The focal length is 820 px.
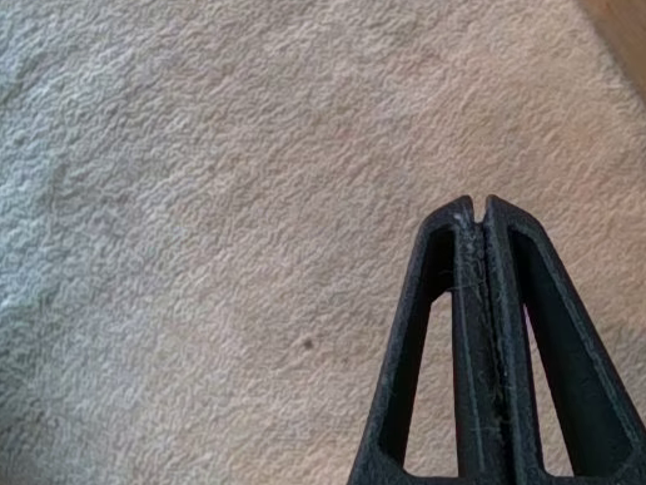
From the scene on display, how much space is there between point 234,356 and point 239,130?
7.14 inches

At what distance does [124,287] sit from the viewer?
2.213 ft

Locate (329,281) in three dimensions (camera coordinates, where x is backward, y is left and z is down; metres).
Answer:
(-0.662, -0.007, 0.032)

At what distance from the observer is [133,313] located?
0.672 meters

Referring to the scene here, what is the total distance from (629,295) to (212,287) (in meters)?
0.336

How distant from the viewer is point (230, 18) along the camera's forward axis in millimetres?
685

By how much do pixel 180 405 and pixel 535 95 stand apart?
1.243ft

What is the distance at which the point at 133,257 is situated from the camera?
676mm

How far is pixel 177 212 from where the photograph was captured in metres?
0.676

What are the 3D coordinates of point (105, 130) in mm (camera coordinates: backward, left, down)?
(-686, 172, -88)

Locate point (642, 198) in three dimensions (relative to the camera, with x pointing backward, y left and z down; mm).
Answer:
(-646, -261, -35)

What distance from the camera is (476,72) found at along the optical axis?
66.6cm

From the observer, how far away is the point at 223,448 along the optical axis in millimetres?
659

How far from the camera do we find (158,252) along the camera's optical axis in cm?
67.4

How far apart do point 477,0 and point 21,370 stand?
47.3 centimetres

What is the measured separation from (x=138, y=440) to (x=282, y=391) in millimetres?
120

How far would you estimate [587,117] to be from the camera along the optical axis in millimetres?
656
